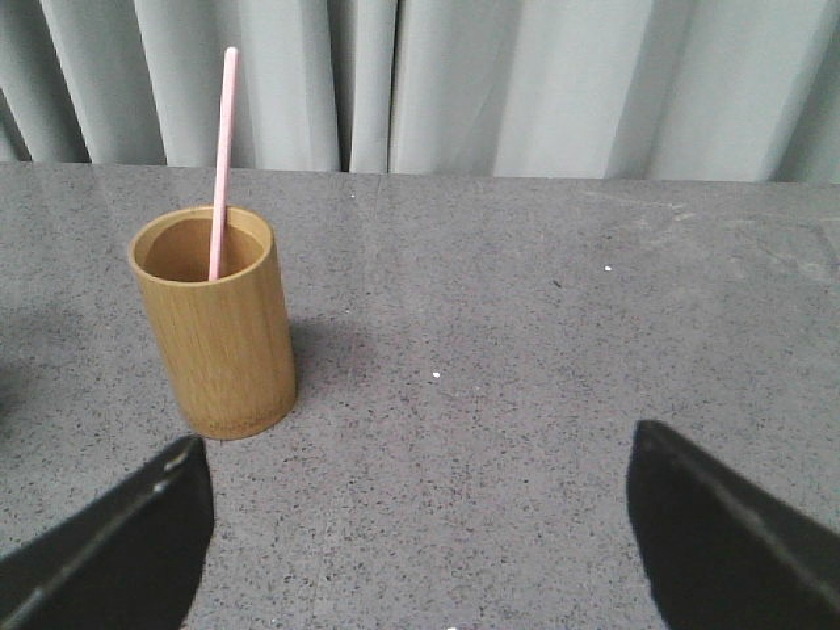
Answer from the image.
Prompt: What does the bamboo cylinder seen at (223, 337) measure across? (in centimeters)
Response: 7.4 centimeters

